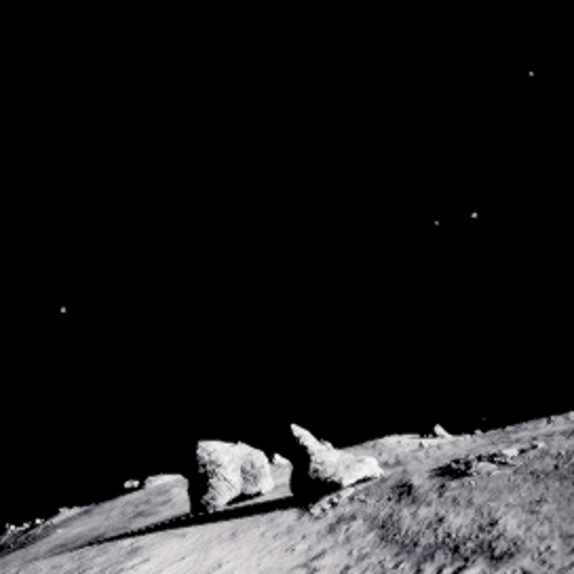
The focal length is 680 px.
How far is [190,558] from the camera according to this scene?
128 ft

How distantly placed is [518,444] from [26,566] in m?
37.5

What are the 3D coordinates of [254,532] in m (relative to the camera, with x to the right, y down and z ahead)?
(-2.17, 16.54, 42.21)

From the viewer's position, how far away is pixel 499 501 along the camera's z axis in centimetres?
3583

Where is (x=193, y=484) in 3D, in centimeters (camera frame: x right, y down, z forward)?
(-842, 1817, 5832)

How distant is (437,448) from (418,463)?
7475 mm

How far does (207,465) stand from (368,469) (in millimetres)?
16256

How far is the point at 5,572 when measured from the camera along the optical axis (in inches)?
1794

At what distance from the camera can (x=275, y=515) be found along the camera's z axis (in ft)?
149

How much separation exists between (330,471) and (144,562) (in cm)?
1483

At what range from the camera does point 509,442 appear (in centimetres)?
5112

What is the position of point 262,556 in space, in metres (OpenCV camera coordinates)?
(-1.41, 15.74, 36.53)

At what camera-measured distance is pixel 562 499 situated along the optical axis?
32.9 m

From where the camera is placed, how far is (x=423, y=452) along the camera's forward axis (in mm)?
59305

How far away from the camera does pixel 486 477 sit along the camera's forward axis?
135 ft

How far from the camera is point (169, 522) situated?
55.5 m
